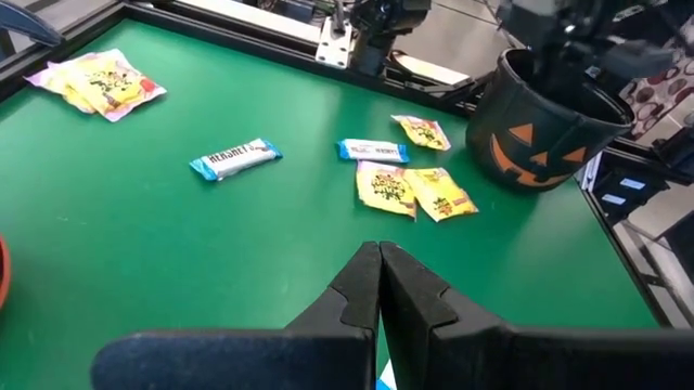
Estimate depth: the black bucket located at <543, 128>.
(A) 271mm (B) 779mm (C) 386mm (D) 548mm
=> C
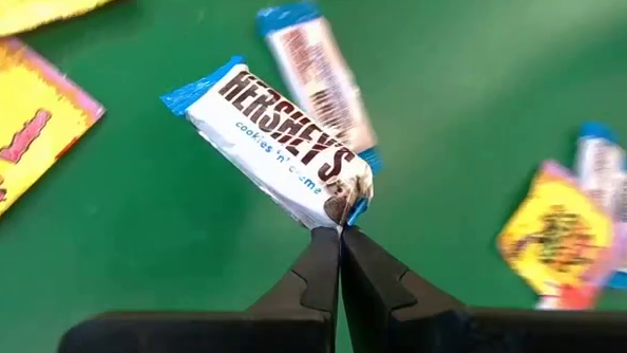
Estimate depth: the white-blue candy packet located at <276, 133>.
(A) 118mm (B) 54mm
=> A
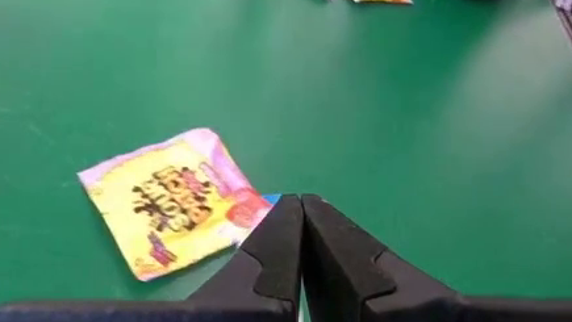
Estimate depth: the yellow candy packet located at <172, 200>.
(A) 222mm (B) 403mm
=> A
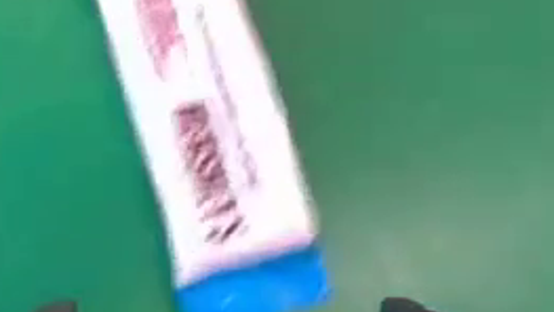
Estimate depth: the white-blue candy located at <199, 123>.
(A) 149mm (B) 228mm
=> A
